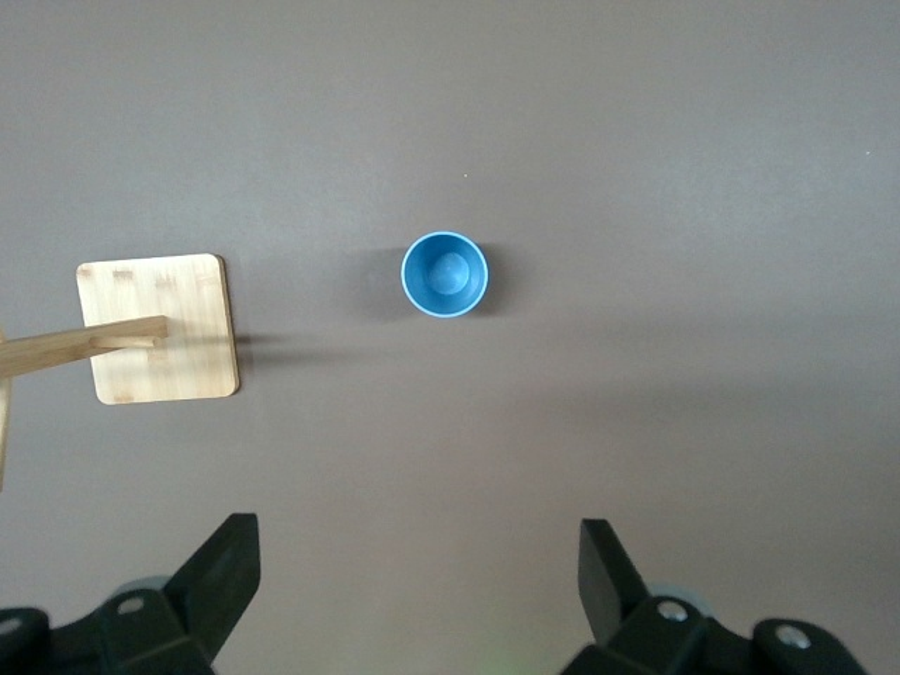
Q1. State the distance between the gripper fingertips and the cup at (445, 274).
A1. 44.9 centimeters

